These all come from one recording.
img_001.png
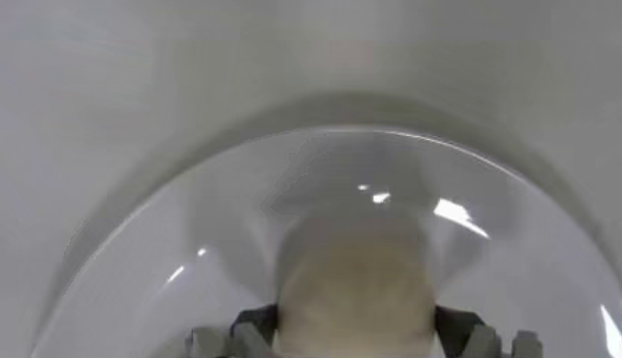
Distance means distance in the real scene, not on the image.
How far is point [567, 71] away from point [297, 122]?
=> Close to 16 cm.
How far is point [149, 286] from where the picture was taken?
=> Somewhere near 22 cm.
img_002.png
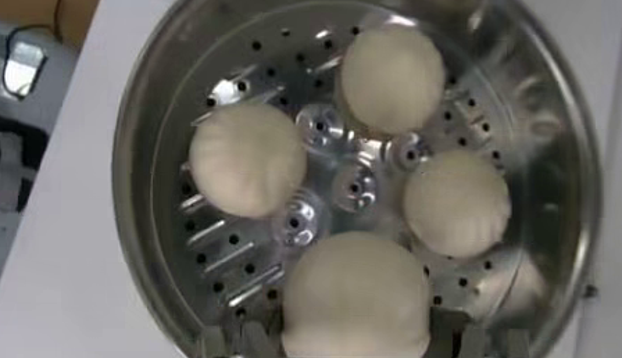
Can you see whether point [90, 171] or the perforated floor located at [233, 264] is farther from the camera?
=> I think point [90, 171].
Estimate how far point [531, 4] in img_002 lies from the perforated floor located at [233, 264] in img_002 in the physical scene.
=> Just about 48 cm.
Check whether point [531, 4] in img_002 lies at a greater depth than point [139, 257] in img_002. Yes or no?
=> yes
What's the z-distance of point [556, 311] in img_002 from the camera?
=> That's 26 cm.
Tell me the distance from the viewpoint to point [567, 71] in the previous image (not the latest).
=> Point [567, 71] in the previous image (not the latest) sits about 25 cm away.
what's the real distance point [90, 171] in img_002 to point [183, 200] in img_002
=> ~19 cm
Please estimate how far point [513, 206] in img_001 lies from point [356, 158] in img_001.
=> I'd say 9 cm.
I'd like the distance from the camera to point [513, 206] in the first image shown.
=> That's 23 cm.
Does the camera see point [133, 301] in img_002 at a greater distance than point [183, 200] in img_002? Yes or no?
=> yes
